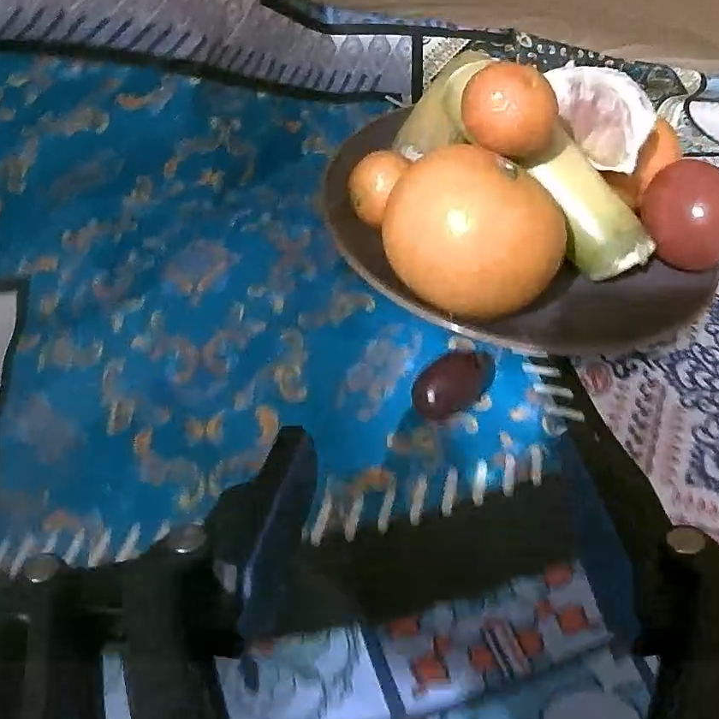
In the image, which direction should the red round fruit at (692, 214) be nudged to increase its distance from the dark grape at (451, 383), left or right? right
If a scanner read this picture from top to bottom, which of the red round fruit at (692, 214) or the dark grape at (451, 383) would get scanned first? the red round fruit
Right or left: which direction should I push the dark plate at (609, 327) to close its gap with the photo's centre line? left
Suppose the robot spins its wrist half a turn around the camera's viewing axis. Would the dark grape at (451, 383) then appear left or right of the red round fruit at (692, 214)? right
